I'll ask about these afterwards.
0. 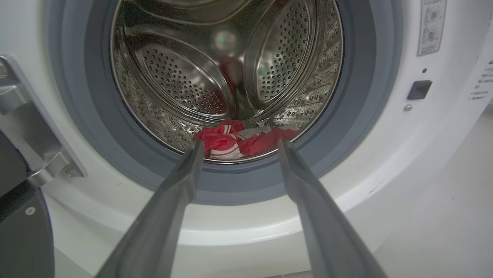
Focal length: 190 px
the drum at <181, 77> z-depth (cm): 57
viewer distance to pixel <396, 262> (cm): 49
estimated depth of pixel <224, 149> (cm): 38
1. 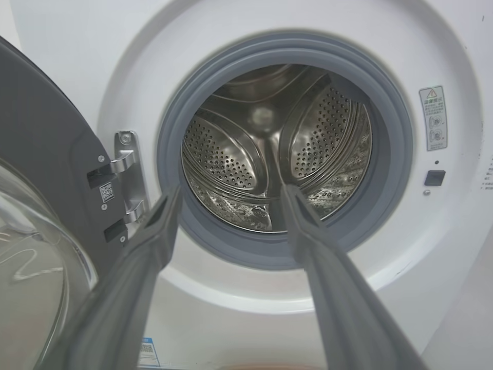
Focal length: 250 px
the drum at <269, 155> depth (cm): 76
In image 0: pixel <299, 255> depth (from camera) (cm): 39
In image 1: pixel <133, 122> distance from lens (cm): 32
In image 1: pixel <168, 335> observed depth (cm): 49
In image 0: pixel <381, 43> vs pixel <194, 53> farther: pixel <194, 53>
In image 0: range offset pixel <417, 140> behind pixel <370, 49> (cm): 5
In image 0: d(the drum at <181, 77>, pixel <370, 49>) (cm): 51
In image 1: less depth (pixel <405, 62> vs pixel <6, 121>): pixel <6, 121>
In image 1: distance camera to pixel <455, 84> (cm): 29
